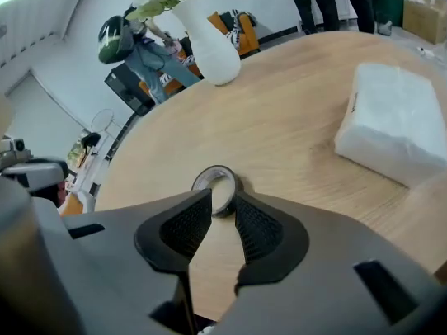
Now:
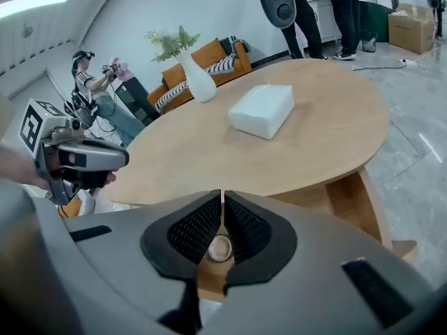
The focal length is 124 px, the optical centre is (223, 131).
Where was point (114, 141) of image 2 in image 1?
[109, 136]
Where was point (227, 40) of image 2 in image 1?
[228, 14]
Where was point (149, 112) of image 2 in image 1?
[143, 100]
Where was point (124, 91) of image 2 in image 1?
[114, 79]
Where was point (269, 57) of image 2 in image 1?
[275, 33]
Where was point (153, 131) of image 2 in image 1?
[145, 132]
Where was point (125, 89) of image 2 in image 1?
[115, 77]
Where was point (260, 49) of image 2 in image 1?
[265, 24]
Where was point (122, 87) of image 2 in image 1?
[111, 75]
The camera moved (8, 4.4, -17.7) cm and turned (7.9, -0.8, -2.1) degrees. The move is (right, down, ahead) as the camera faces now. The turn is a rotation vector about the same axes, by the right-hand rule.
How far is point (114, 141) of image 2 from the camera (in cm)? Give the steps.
Same point in image 1: (109, 136)
Lens distortion: too large to triangulate
Depth by eye ~ 224.2 cm
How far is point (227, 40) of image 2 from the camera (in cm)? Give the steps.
Same point in image 1: (228, 14)
Lens distortion: too large to triangulate
Depth by eye ~ 169.9 cm
